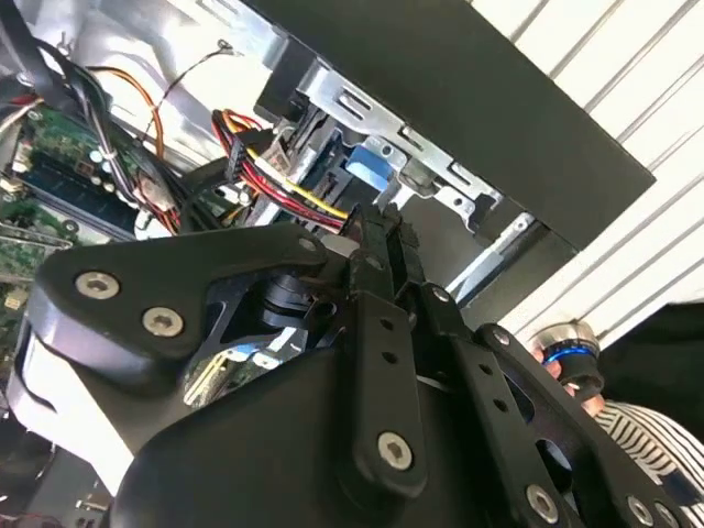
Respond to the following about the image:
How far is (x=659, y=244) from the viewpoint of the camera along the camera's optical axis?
0.379 m

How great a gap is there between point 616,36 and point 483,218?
0.728ft

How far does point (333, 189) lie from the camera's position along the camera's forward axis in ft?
0.566

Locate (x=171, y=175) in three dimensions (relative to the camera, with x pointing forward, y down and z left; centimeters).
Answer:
(26.3, -5.2, 10.8)

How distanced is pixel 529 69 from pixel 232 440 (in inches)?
5.10

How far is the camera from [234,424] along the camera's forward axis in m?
0.063

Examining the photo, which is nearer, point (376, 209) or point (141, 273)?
point (141, 273)

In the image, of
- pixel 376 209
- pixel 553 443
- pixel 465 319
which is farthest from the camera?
pixel 465 319

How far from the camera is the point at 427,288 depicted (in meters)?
0.127

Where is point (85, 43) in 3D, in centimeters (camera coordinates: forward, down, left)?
(27.5, -14.0, 16.9)

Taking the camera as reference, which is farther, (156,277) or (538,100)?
(538,100)

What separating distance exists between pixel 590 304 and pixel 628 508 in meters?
0.385

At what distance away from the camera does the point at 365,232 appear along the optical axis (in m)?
0.137

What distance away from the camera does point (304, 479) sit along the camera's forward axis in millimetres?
60

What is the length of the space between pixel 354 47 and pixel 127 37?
22.2cm

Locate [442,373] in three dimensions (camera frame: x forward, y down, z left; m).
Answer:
(0.101, 0.026, -0.021)

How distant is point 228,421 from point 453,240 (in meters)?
0.177

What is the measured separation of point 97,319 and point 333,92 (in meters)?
0.101

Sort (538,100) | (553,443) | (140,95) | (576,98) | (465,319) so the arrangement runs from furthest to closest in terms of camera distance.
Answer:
(576,98), (140,95), (465,319), (538,100), (553,443)

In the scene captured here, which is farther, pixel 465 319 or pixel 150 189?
pixel 150 189

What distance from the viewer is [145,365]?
64 mm

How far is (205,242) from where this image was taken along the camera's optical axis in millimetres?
92

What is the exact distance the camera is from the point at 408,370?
0.265 feet
